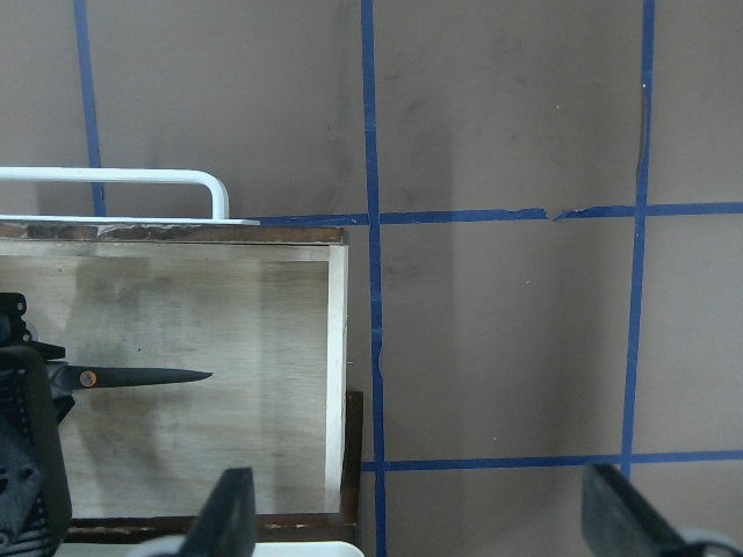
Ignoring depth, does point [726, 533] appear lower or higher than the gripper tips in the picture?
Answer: Lower.
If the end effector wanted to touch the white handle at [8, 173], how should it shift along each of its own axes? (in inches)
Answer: left by 9.4; up by 4.2; forward by 7.1
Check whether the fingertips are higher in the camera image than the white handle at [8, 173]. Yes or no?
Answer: No.
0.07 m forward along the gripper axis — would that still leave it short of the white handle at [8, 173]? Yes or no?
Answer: Yes.
